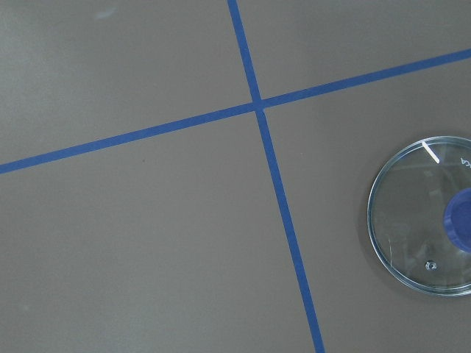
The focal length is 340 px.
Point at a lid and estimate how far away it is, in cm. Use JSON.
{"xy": [419, 202], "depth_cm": 38.0}
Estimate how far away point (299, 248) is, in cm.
38.1
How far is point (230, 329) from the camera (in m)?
0.380
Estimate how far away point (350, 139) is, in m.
0.383
